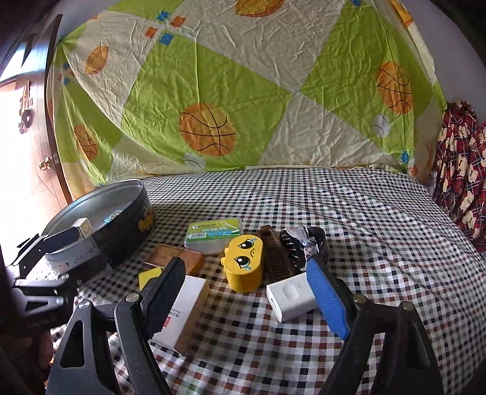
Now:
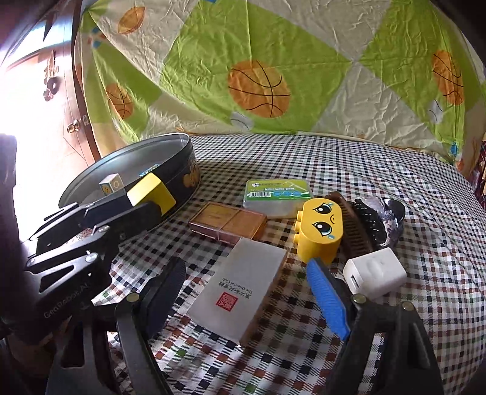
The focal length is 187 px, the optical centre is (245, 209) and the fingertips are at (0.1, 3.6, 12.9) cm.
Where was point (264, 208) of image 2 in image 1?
[202, 247]
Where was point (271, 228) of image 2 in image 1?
[208, 263]
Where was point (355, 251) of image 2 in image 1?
[277, 277]
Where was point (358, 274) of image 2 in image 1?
[273, 297]
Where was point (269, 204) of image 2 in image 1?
[206, 244]
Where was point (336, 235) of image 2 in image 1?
[252, 266]
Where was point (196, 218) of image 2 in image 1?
[149, 258]
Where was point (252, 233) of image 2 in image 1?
[189, 269]
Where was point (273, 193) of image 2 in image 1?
[208, 234]
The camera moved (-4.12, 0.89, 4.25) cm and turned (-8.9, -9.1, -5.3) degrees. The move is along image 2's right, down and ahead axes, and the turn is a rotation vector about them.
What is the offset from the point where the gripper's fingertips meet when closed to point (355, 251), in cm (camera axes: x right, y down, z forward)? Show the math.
In image 1: (277, 277)
Lens distortion: too large to triangulate
Depth: about 14.1 cm
Right of the camera: about 9.7 cm
Down from the camera: about 3.7 cm
From the fingertips = (right, down, depth) - fingertips = (9.7, 3.7, 14.1) - (0.1, 3.6, 12.9) = (9.6, 0.1, 1.2) cm
Is that point where the fingertips would close? no
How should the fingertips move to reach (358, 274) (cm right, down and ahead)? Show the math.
In image 1: (273, 297)
Lens distortion: too large to triangulate
Depth: about 11.5 cm
Right of the camera: about 8.5 cm
Down from the camera: about 4.8 cm
From the fingertips = (right, down, depth) - fingertips = (8.5, 4.8, 11.5) - (0.1, 3.6, 12.9) = (8.4, 1.2, -1.4) cm
Is that point where the fingertips would close? no
